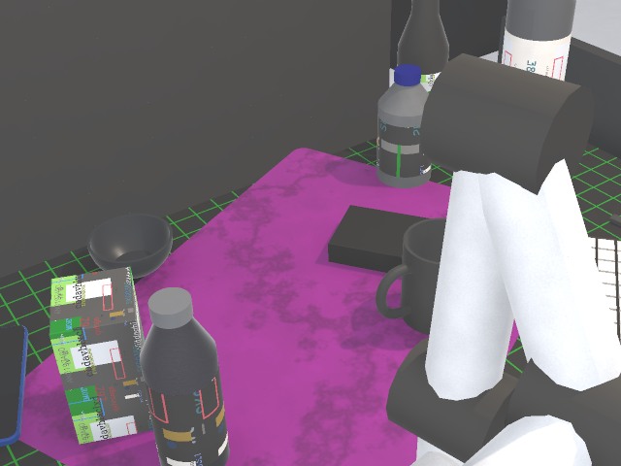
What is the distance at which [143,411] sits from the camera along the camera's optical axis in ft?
2.280

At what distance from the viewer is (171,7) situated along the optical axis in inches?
44.14

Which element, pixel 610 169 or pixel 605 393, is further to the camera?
pixel 610 169

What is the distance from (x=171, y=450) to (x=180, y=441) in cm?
1.6

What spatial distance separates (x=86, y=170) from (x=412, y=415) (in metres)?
0.793

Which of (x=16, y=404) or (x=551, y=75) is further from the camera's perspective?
(x=551, y=75)

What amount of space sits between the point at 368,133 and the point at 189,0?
424mm

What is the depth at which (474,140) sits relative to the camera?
0.392 meters

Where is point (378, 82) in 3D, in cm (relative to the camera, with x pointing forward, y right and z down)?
(139.6, 11.2, -24.7)

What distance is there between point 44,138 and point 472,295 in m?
0.810

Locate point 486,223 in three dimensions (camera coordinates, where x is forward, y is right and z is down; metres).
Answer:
(0.412, 0.085, -0.004)

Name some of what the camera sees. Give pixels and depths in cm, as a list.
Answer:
- bowl (131, 243): 91.3 cm
- box (100, 352): 65.1 cm

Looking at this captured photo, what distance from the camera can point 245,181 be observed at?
4.373 ft

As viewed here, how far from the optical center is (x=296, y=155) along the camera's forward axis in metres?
1.074

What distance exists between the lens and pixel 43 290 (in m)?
0.868

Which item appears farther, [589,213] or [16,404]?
[589,213]

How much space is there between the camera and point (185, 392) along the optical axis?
61.0 centimetres

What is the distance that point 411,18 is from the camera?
0.974 metres
